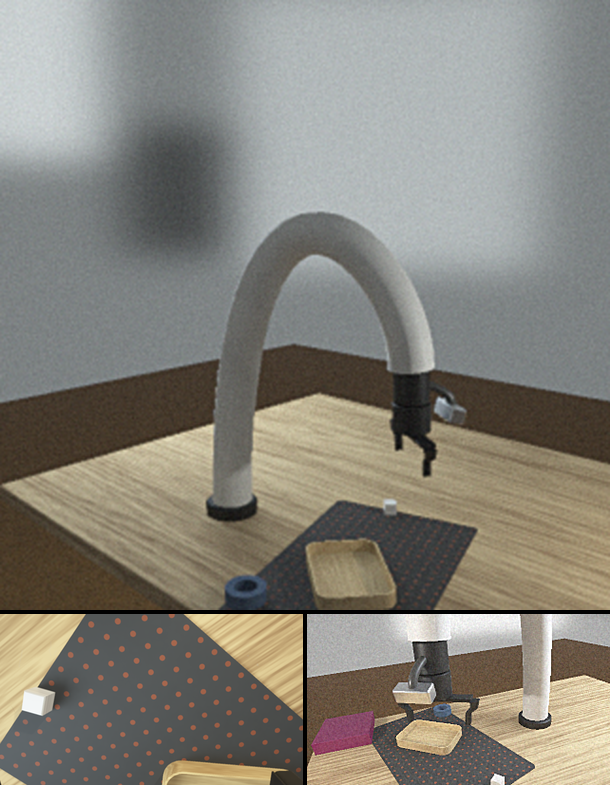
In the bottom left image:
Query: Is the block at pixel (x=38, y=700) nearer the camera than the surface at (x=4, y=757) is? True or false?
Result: true
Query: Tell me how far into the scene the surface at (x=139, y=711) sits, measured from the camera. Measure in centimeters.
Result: 21.0 cm
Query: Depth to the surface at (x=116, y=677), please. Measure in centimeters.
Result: 20.2 cm
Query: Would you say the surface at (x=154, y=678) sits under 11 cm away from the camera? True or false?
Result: false
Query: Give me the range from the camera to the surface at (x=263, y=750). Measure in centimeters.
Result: 21.6 cm
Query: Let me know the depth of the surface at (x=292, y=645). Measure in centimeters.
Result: 19.0 cm
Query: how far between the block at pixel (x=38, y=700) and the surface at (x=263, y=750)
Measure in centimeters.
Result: 23.5 cm
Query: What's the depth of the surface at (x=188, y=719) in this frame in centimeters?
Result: 21.0 cm
